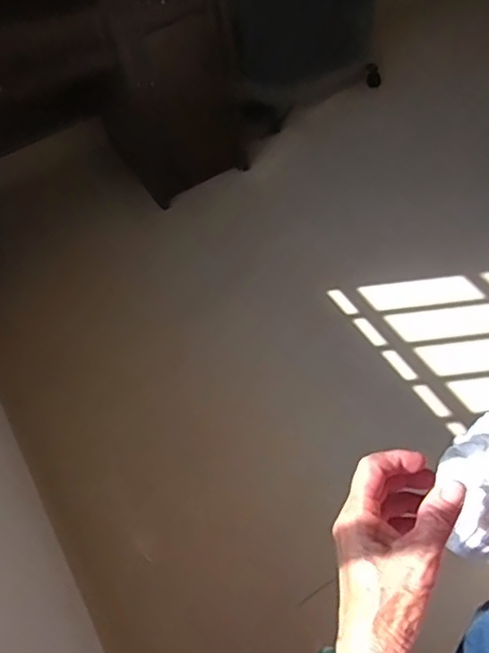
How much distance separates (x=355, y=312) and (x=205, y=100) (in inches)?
28.74

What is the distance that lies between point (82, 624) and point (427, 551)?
0.989 m

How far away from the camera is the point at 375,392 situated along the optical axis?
54.38 inches

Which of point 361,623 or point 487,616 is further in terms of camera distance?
point 487,616

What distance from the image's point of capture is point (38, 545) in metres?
1.181

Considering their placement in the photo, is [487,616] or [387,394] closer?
[487,616]

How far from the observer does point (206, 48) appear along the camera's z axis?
146.3 cm

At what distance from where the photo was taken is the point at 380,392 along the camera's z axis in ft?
4.527

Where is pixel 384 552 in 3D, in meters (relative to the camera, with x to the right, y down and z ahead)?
(0.084, 0.134, 0.331)

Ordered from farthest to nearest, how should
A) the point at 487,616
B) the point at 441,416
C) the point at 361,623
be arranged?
the point at 441,416
the point at 487,616
the point at 361,623

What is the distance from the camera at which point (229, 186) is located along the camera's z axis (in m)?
1.812

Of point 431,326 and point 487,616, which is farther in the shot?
point 431,326

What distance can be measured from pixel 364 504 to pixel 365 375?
1.081 m

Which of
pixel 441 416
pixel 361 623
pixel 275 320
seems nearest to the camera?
pixel 361 623

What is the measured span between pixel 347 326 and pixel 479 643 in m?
0.893

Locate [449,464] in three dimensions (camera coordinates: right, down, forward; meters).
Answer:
(0.201, 0.134, 0.540)

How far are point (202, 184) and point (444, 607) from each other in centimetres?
136.9

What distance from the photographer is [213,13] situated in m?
1.389

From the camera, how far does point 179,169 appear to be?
1.725m

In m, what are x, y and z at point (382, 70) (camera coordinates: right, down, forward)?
(0.516, -0.949, 2.048)

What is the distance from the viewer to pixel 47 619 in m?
1.076

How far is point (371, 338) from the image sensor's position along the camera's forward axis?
4.772 feet
